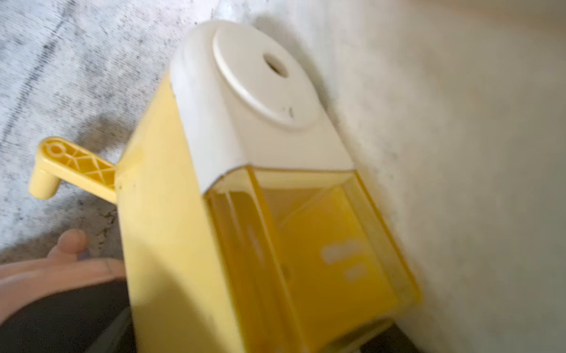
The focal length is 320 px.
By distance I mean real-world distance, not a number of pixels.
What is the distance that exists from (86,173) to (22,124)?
62 mm

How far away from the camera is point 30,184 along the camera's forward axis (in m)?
0.139

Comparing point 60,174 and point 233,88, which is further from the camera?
point 60,174

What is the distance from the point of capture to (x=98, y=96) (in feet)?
0.525

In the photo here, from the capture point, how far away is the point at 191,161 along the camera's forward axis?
74 millimetres

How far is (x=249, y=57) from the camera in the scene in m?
0.085

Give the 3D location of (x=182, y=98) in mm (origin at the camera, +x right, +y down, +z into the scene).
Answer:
(-26, -19, 78)

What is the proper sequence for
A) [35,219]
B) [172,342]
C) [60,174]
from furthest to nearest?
[35,219], [60,174], [172,342]

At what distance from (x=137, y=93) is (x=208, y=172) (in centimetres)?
12.1

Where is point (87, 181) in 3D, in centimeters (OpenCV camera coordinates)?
(-8.4, 0.2, 12.9)

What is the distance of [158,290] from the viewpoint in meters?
0.081

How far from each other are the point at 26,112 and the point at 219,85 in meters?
0.142

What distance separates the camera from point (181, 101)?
0.078m

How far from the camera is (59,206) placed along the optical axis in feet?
0.529

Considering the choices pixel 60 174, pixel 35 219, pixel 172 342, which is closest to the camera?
pixel 172 342

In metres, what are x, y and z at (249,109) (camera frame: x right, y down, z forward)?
(-0.009, -0.016, 0.078)

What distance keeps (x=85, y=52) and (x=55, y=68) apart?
0.058 feet

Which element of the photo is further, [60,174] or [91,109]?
[91,109]

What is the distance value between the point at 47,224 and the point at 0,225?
0.076ft

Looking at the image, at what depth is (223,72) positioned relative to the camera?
0.257 ft

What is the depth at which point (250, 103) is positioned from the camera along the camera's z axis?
79 millimetres
